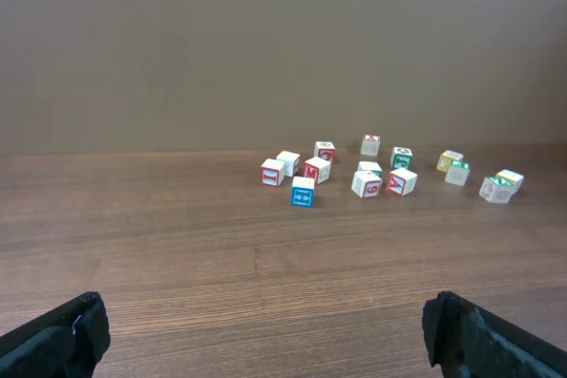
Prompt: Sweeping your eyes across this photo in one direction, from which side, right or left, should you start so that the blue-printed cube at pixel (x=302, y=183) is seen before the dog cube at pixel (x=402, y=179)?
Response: Left.

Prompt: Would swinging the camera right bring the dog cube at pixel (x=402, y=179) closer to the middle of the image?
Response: Yes.

